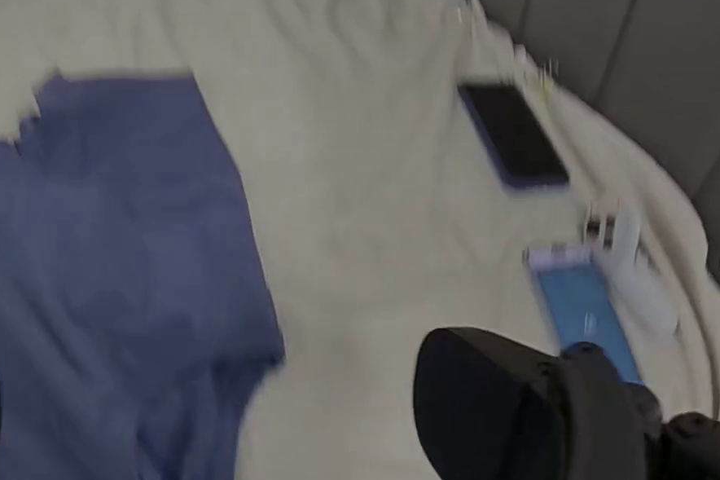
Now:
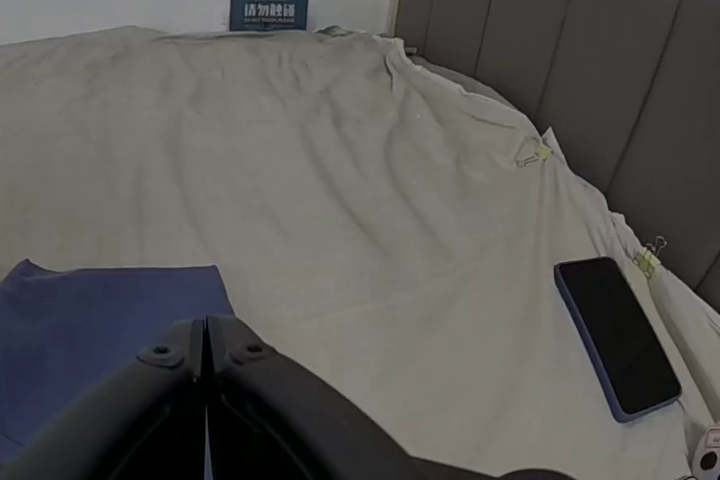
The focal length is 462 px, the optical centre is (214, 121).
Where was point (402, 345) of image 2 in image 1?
[325, 120]
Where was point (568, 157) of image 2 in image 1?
[485, 9]
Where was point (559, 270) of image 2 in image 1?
[463, 87]
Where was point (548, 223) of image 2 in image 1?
[458, 54]
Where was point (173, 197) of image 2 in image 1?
[162, 40]
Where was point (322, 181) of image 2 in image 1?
[276, 26]
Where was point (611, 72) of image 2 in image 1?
out of view
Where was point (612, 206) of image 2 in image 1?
[517, 42]
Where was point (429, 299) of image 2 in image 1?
[350, 95]
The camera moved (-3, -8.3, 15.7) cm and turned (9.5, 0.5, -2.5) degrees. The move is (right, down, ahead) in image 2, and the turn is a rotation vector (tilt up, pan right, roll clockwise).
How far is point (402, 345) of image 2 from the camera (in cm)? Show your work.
Same point in image 1: (325, 120)
Lens distortion: too large to triangulate
Estimated depth: about 29.2 cm
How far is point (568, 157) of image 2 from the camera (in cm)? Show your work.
Same point in image 1: (485, 9)
Lens distortion: too large to triangulate
Estimated depth: about 45.3 cm
